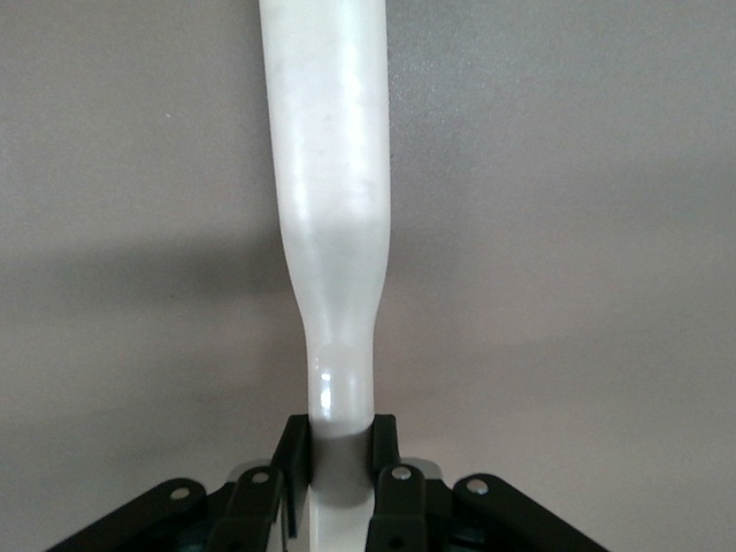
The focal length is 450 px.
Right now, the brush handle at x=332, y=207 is 9 centimetres from the gripper tips.
